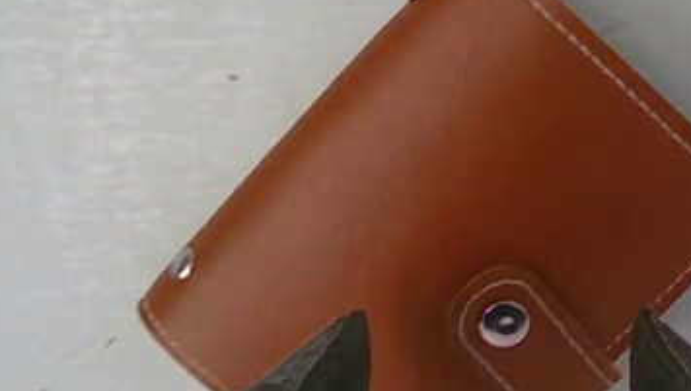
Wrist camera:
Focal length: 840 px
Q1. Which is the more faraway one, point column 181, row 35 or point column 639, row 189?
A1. Point column 181, row 35

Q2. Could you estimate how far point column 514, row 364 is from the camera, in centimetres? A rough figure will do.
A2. 16 centimeters

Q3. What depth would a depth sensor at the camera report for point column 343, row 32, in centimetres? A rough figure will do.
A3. 17 centimeters

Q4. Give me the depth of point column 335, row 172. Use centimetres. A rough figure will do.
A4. 16 centimeters

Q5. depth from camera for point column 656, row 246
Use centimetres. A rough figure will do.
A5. 16 centimeters

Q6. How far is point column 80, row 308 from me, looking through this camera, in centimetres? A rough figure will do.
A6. 20 centimeters

